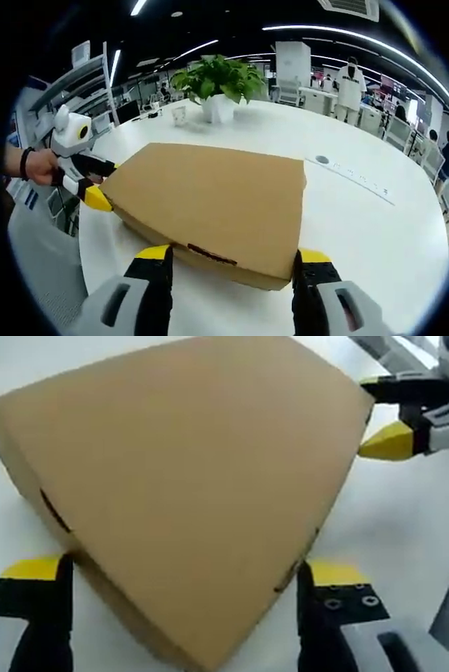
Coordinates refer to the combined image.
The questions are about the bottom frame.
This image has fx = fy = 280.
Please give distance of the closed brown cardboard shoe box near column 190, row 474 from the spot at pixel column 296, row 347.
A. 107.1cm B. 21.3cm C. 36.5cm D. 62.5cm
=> B
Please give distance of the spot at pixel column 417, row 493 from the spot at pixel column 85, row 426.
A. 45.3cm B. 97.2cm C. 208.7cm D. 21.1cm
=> A
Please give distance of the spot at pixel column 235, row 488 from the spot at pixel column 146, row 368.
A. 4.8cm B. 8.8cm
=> B
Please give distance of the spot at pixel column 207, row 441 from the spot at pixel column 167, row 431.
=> 1.9cm
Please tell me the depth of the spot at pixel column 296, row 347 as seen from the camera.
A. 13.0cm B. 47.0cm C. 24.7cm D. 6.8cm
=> C
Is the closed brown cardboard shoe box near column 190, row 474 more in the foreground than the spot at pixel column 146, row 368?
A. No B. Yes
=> B
